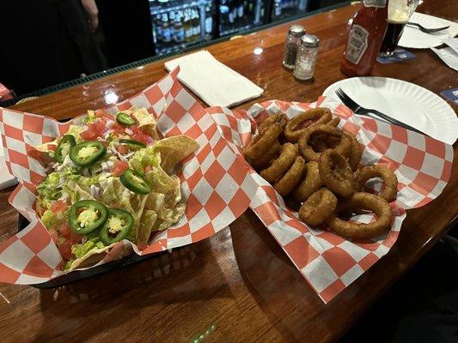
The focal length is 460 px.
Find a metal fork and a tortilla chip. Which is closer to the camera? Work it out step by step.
Metal fork: pixel (371, 111), depth ≈ 80.5 cm
Tortilla chip: pixel (91, 257), depth ≈ 52.1 cm
Compare the depths: 52.1 < 80.5
Closer to the camera: tortilla chip
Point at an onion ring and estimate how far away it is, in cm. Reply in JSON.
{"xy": [362, 227], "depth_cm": 57.6}
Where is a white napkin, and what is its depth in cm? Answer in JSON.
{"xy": [213, 80], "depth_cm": 89.6}
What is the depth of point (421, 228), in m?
0.635
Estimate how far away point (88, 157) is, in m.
0.615
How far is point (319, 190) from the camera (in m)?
0.623
